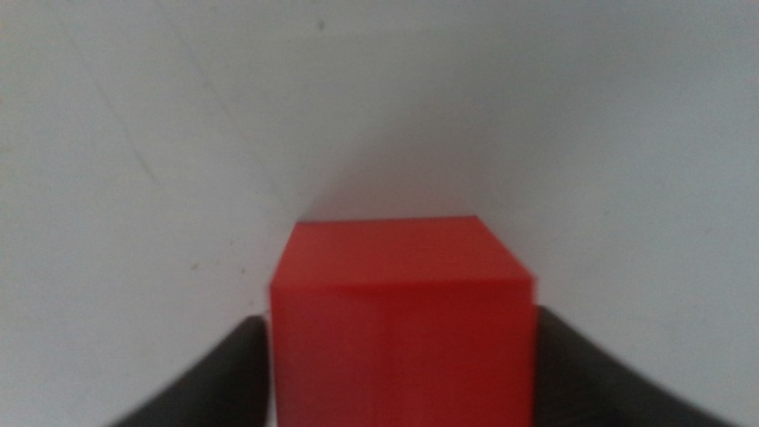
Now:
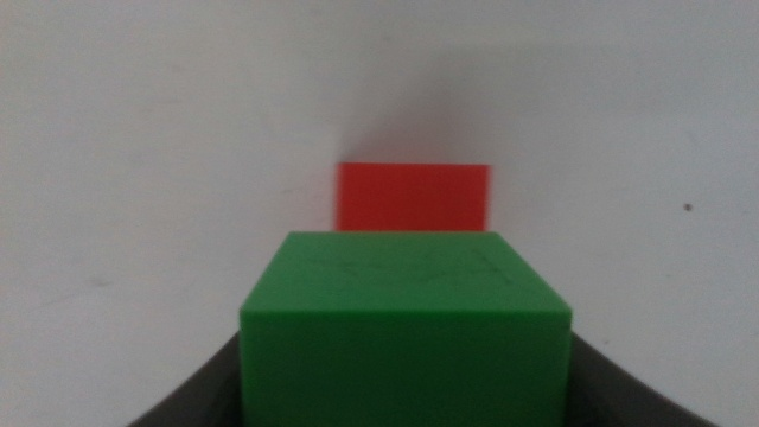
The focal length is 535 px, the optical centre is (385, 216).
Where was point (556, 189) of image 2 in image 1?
[594, 234]
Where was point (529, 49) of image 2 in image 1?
[550, 21]
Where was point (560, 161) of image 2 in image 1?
[599, 194]
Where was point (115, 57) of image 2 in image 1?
out of view
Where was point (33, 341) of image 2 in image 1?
out of view
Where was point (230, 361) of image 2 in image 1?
on the gripper
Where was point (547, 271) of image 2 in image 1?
hidden
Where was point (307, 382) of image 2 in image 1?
moved
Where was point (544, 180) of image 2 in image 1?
[576, 223]
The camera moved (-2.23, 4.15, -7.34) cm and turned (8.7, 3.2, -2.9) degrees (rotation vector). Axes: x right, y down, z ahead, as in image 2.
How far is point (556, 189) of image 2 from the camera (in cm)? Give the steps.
In image 1: (594, 234)
Lens distortion: small
Corrected for the turn = (594, 234) rotated by (-8.7, -3.2, 2.9) degrees = (560, 325)
Disparity in y = 325 - 189 = 136 px
Pixels from centre = 325 - 216 = 109 px
Depth = (focal length · move down - pixels from centre · move ahead) / disparity = (535 · 4.15 - 109 · (-7.34)) / 136 = (2220.25 - (-800.06)) / 136 = 3020.31 / 136 = 22.2 cm
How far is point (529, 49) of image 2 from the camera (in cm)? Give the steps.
In image 1: (550, 21)
Lens distortion: small
Corrected for the turn = (550, 21) rotated by (-8.7, -3.2, 2.9) degrees = (519, 118)
Disparity in y = 118 - 49 = 69 px
Pixels from centre = 118 - 216 = -98 px
Depth = (focal length · move down - pixels from centre · move ahead) / disparity = (535 · 4.15 - (-98) · (-7.34)) / 69 = (2220.25 - 719.32) / 69 = 1500.93 / 69 = 21.8 cm
